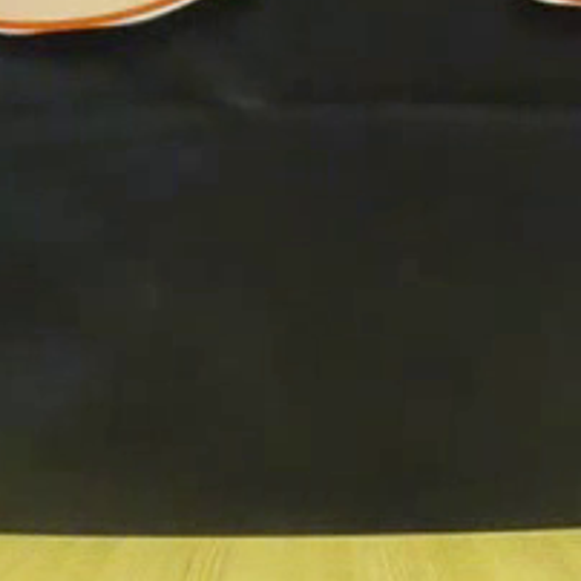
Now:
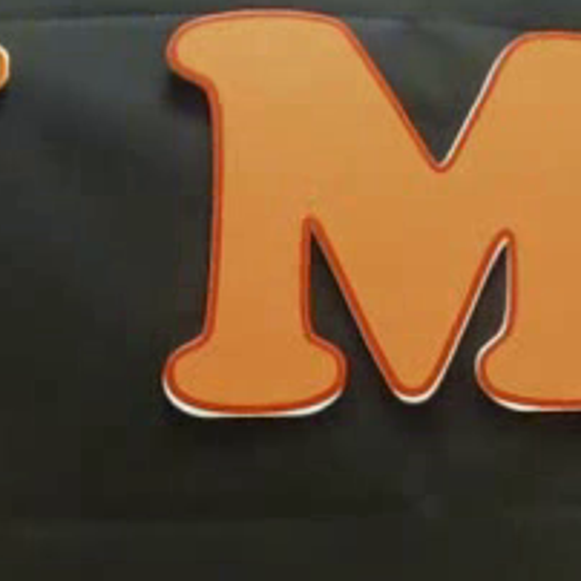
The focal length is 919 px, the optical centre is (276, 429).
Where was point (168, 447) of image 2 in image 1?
[509, 36]
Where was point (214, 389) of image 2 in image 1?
out of view
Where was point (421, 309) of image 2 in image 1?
out of view
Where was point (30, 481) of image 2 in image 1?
[370, 77]
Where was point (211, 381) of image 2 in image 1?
out of view
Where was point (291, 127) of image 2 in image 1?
out of view
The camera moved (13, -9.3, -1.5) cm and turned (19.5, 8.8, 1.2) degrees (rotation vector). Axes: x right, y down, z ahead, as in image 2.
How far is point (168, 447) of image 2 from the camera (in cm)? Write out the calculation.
Match in image 1: (509, 36)
Lens distortion: too large to triangulate
Depth ~ 59.6 cm
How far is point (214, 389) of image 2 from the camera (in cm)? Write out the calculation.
Match in image 1: out of view, so can't triangulate
Depth ~ 59.6 cm
